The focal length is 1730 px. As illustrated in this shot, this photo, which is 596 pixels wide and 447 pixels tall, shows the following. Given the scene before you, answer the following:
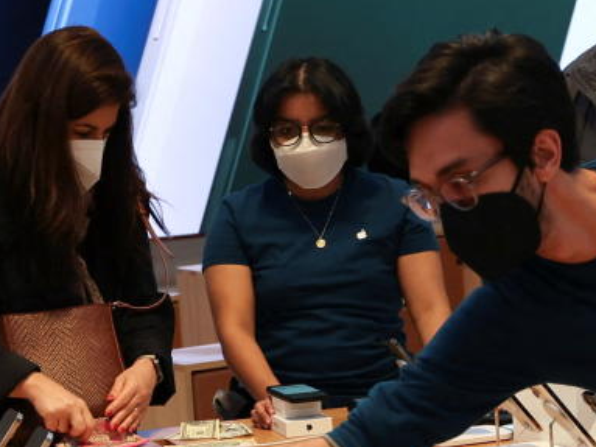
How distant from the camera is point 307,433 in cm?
300

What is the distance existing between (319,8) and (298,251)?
205 inches

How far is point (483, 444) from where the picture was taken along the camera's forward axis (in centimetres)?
273

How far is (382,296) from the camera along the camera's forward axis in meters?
3.74

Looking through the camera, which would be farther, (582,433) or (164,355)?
(164,355)

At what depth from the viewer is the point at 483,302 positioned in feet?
6.58

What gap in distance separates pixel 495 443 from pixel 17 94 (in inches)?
41.8

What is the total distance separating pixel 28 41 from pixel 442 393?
694 centimetres

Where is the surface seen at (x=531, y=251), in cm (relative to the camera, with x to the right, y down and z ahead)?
(25, 3, 187)

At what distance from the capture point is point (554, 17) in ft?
30.8

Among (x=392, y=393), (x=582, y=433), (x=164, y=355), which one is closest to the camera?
(x=392, y=393)

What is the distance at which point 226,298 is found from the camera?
371 cm

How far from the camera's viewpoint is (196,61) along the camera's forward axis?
878 centimetres

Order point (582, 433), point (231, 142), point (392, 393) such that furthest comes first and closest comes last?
point (231, 142)
point (582, 433)
point (392, 393)

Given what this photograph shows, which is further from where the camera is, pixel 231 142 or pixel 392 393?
pixel 231 142

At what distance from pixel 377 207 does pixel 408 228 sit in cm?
9

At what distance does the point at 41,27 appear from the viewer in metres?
8.77

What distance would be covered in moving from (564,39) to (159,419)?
14.3 feet

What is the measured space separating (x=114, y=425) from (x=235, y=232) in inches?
32.7

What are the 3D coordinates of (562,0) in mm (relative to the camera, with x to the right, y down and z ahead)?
(1440, -1210, 9406)

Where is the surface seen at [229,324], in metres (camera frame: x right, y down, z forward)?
(-0.15, 0.22, 3.69)

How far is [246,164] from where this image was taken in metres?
8.87
